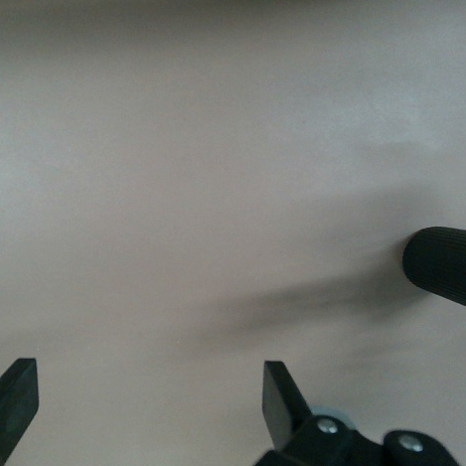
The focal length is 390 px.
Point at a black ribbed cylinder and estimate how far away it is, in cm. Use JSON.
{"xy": [447, 261], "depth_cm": 47.6}
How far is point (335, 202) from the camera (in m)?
0.561
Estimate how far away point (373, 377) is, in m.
0.595
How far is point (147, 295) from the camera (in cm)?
57.1
